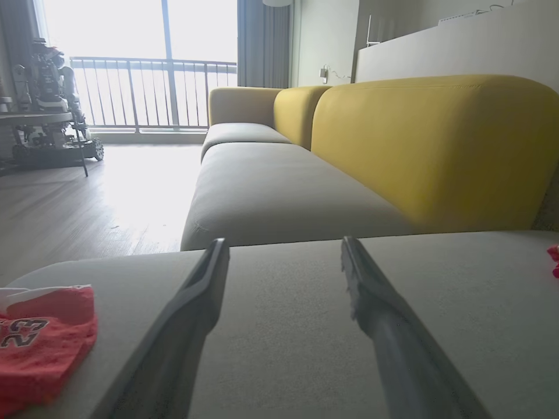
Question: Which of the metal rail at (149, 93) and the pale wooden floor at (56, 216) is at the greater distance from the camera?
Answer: The more distant is the metal rail.

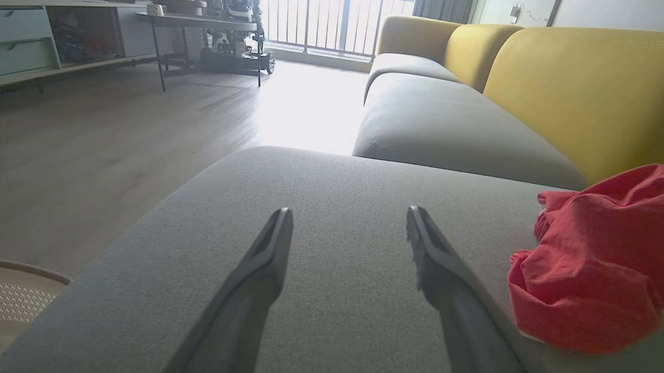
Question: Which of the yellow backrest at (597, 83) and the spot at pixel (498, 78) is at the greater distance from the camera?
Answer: The more distant is the spot at pixel (498, 78).

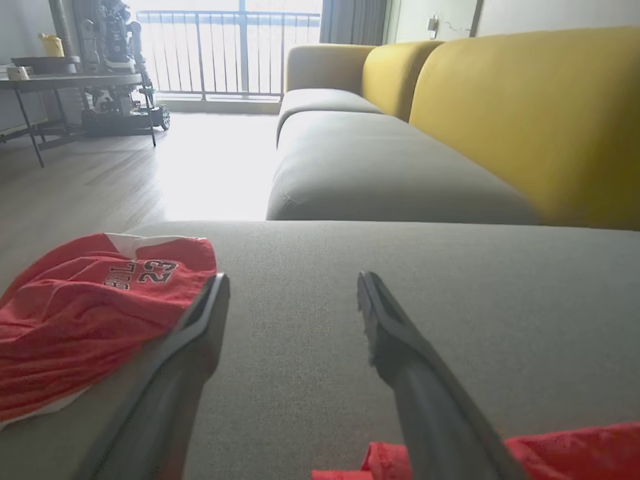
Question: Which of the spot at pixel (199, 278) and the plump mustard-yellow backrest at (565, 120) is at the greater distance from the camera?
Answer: The more distant is the plump mustard-yellow backrest at (565, 120).

